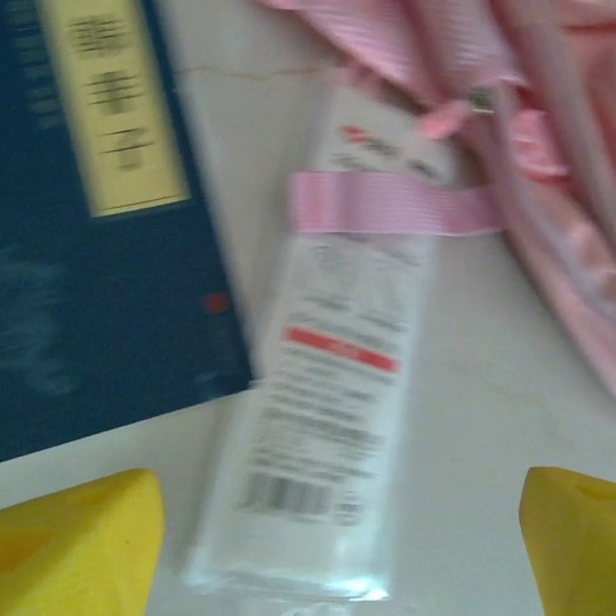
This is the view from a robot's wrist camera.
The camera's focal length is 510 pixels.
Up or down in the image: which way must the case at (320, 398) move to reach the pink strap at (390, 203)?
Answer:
up
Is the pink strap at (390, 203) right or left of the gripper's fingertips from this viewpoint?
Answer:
right
